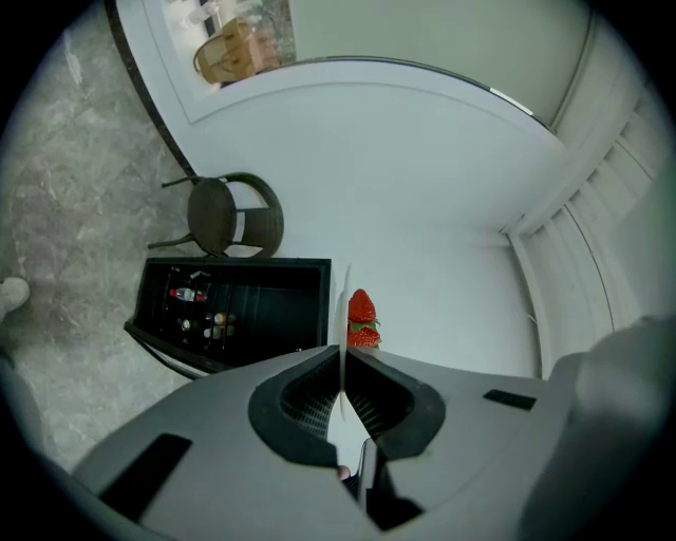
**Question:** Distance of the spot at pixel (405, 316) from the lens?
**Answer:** Roughly 103 cm.

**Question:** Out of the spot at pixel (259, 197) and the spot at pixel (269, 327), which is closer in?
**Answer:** The spot at pixel (269, 327).

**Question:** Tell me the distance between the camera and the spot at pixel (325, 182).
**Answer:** Roughly 93 cm.

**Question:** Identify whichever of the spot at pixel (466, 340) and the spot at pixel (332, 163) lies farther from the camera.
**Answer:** The spot at pixel (466, 340).

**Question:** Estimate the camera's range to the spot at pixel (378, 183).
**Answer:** Roughly 92 cm.

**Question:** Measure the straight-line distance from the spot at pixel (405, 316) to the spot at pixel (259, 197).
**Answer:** Roughly 128 cm.

